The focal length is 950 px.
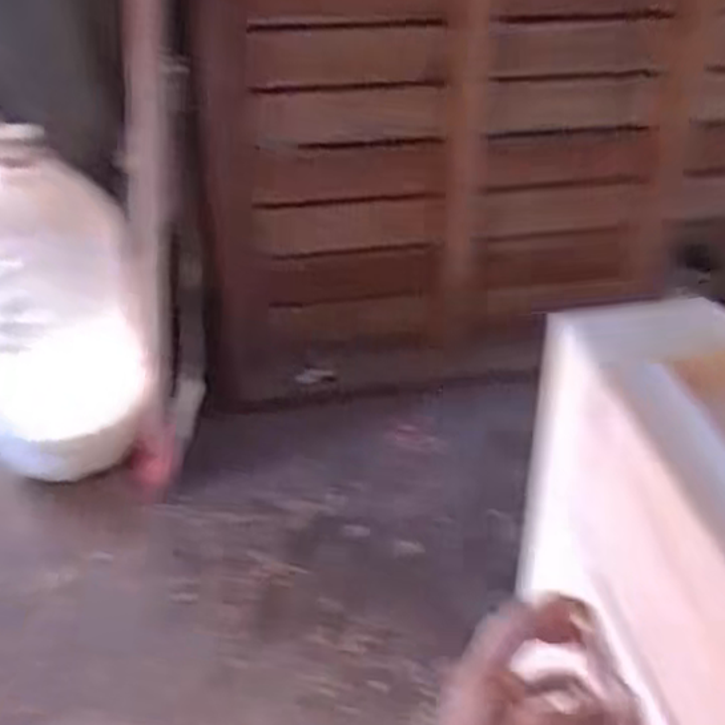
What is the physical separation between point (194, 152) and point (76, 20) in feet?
0.759

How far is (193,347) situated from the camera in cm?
112.9

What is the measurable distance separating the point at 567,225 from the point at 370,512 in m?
0.513

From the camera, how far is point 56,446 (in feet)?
3.782

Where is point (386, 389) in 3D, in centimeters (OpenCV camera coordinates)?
(3.5, 3.8, 135.2)

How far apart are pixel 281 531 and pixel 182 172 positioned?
0.582m

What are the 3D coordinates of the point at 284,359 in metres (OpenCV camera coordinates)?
(-0.109, -0.004, 1.345)

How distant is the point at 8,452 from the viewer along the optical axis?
3.835ft

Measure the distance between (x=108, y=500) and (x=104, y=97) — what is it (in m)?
0.617

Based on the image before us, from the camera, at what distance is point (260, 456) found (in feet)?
4.091

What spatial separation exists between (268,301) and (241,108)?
0.293m

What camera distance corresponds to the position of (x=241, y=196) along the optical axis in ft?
4.356

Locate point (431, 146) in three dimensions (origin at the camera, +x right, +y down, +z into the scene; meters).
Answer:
(0.094, -0.292, 1.276)

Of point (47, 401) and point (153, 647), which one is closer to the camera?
point (153, 647)

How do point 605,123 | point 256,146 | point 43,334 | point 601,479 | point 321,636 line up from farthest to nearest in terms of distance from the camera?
point 256,146, point 43,334, point 321,636, point 601,479, point 605,123

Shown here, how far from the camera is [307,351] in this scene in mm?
1336

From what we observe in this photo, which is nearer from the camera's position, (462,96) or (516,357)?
(462,96)

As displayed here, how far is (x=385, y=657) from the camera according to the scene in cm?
99.5

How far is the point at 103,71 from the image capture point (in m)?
1.373

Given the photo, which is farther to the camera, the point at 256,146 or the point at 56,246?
the point at 256,146

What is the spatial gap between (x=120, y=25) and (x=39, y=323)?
1.387 ft

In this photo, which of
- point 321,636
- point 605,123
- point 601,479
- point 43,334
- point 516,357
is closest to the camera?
point 605,123

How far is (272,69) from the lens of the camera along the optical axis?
1186 mm
